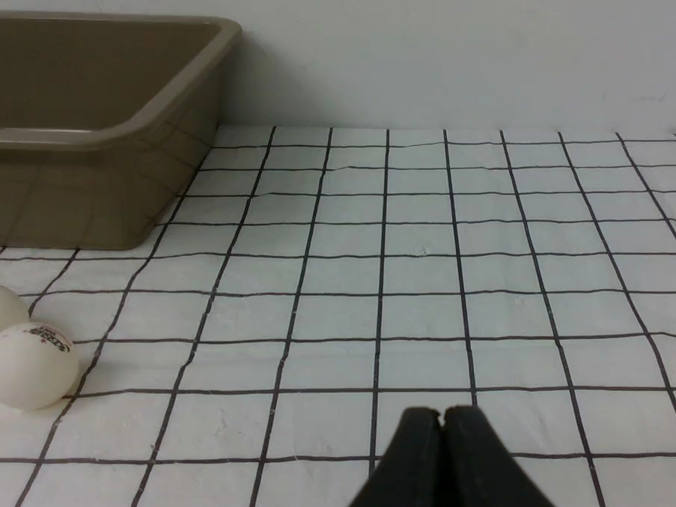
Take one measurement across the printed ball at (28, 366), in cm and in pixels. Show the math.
Real span ~ 3.9 cm
Edge pixels: (14, 326), (43, 406)
Apparent span = sqrt((43 - 14)**2 + (406 - 326)**2) = 85 px
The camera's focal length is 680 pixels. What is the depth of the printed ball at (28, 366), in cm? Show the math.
Distance = focal length * real span / apparent span = 680 * 3.9 / 85 = 31.2 cm
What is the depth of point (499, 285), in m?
0.401
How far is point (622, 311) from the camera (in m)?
0.384
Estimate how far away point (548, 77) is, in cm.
53.9
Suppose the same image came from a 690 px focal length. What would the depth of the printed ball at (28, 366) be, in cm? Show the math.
Distance = focal length * real span / apparent span = 690 * 3.9 / 85 = 31.7 cm
